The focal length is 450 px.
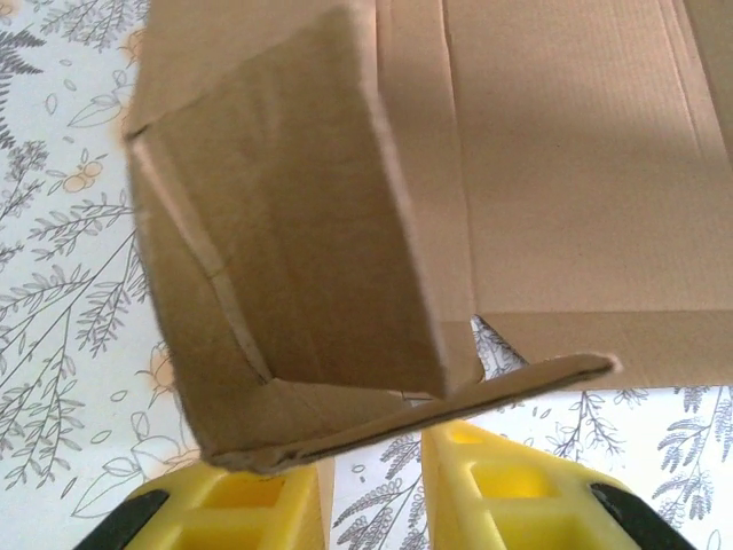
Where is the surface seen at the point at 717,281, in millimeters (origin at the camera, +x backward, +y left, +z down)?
(-207, -163, 3)

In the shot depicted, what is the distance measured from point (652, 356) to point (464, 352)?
83mm

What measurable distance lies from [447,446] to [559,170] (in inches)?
7.41

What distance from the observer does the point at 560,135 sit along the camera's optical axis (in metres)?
0.231

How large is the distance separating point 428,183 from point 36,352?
0.183 metres

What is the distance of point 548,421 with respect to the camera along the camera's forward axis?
0.180m

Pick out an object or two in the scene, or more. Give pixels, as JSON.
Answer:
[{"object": "box", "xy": [299, 218]}]

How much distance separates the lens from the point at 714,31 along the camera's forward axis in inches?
10.34

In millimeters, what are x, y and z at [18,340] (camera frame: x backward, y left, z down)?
(-179, 142, 26)

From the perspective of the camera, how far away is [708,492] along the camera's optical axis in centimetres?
17.4

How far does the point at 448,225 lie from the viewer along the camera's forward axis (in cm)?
20.9

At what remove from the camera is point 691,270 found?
208mm

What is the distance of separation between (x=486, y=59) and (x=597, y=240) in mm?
117

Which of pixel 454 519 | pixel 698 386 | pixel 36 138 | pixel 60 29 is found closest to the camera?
pixel 454 519

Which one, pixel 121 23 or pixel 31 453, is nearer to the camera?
pixel 31 453

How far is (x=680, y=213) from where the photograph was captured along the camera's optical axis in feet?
0.717

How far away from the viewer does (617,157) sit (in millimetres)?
229

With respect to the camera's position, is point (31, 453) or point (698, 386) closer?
point (31, 453)
